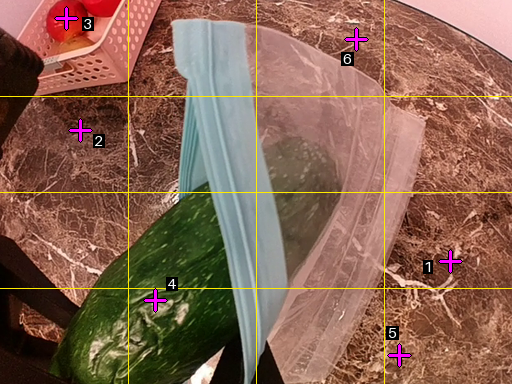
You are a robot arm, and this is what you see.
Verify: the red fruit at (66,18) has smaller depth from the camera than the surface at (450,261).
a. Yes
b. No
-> b
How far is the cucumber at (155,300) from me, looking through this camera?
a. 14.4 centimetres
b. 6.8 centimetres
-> b
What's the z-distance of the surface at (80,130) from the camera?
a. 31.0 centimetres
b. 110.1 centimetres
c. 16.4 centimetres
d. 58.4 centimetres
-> a
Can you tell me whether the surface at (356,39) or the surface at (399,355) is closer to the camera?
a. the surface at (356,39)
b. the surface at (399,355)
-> b
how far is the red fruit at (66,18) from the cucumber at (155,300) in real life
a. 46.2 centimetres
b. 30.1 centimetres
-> a
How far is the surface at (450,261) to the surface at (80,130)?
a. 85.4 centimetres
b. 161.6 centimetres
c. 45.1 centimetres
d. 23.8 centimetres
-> c
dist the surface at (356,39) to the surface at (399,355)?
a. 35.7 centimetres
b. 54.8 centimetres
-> a
